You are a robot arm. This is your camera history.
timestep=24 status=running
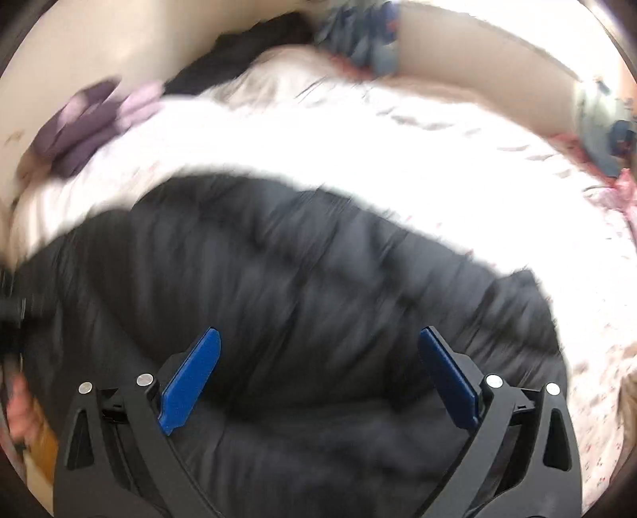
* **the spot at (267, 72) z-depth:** 71.5 cm
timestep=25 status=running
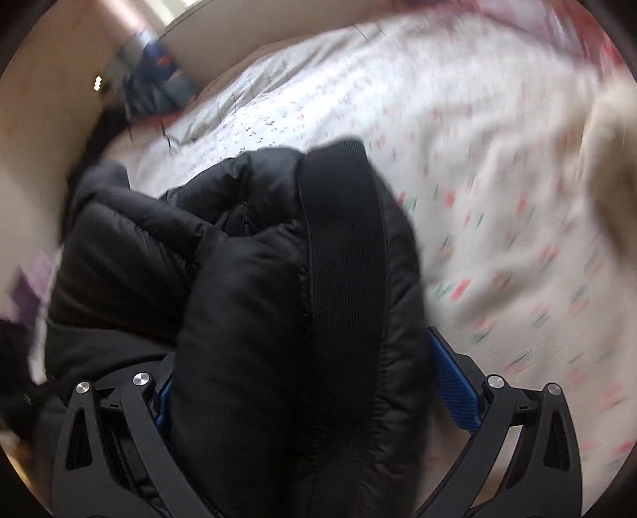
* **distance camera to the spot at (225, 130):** 55.8 cm
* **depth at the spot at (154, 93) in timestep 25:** 67.0 cm
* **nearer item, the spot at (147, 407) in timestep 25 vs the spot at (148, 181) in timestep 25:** the spot at (147, 407) in timestep 25
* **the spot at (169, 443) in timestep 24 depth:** 3.9 cm
